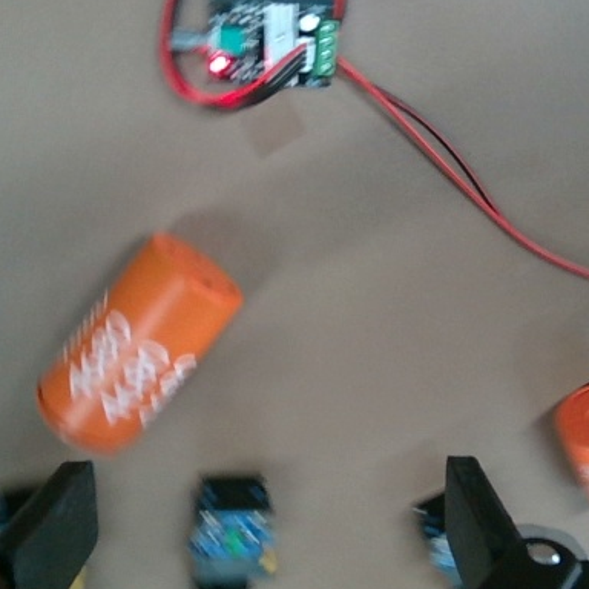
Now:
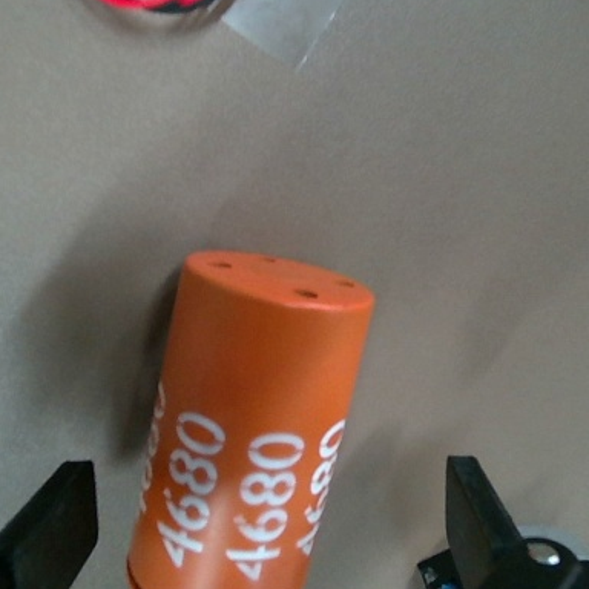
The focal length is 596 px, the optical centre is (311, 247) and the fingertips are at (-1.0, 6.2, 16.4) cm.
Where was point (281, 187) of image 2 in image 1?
[223, 218]
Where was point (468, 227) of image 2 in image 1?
[319, 287]
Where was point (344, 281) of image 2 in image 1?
[231, 284]
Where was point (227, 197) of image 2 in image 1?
[191, 210]
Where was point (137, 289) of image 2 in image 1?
[115, 237]
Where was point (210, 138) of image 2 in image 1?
[197, 175]
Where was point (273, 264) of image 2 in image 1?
[198, 258]
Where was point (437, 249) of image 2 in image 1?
[296, 291]
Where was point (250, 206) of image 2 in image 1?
[202, 220]
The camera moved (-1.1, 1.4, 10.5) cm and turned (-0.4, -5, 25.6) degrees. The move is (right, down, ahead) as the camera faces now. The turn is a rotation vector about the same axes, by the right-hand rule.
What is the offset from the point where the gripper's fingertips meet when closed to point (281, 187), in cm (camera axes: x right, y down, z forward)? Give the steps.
In image 1: (223, 218)
Lens distortion: small
With the camera's turn undone = (223, 218) rotated by (0.4, 5, -25.6) degrees = (269, 243)
Shift in y = 243 − 187 = 56 px
Pixels from centre = 243 − 247 = -4 px
Depth = (focal length × move down − pixels from centre × move ahead) / shift = (596 × 1.4 − (-4) × 10.5) / 56 = (834.4 − (-42)) / 56 = 876.4 / 56 = 15.7 cm
Right of the camera = (x − centre x) × depth / focal length = (281 − 311) × 15.7 / 596 = -0.8 cm
Down from the camera = (y − centre y) × depth / focal length = (187 − 247) × 15.7 / 596 = -1.6 cm
Offset = (right, down, depth) − fingertips = (-0.8, -1.6, 15.7) − (-1.0, 6.2, 16.4) = (0.2, -7.8, -0.7) cm
If I closed now, would that point be between the fingertips? no
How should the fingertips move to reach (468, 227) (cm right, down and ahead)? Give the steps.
In image 1: (319, 287)
Lens distortion: small
With the camera's turn undone = (319, 287) rotated by (0.4, 5, -25.6) degrees = (385, 264)
Shift in x = 385 − 468 = -83 px
Pixels from centre = 385 − 311 = 74 px
Depth = (focal length × move right − pixels from centre × move ahead) / shift = (596 × (-1.1) − 74 × 10.5) / (-83) = (-655.6 − 777) / (-83) = -1432.6 / (-83) = 17.3 cm
Right of the camera = (x − centre x) × depth / focal length = (468 − 311) × 17.3 / 596 = 4.6 cm
Down from the camera = (y − centre y) × depth / focal length = (227 − 247) × 17.3 / 596 = -0.6 cm
Offset = (right, down, depth) − fingertips = (4.6, -0.6, 17.3) − (-1.0, 6.2, 16.4) = (5.6, -6.8, 0.9) cm
If I closed now, would that point be between the fingertips? no
